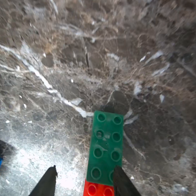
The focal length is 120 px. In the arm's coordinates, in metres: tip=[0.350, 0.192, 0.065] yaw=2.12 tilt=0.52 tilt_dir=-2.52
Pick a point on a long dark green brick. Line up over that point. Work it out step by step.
Long dark green brick: at (106, 147)
Where the gripper would land: (84, 150)
Gap right in the image ≈ 0.022 m
Gap up in the image ≈ 0.013 m
Image right, in the arm's axes = (cos(yaw), sin(yaw)) = (cos(2.12), sin(2.12)) = (-0.522, 0.853)
Image up, in the arm's axes = (-sin(yaw), cos(yaw)) = (-0.853, -0.522)
Move = gap right · image right + gap up · image up = 0.022 · (-0.522, 0.853) + 0.013 · (-0.853, -0.522) = (-0.023, 0.012) m
New position = tip + move = (0.350, 0.192) + (-0.023, 0.012) = (0.327, 0.204) m
Length of the move = √((-0.023)² + 0.012²) = 0.026 m
Lined up to begin with (within 0.02 m)? 0.026 ≥ 0.02, so no
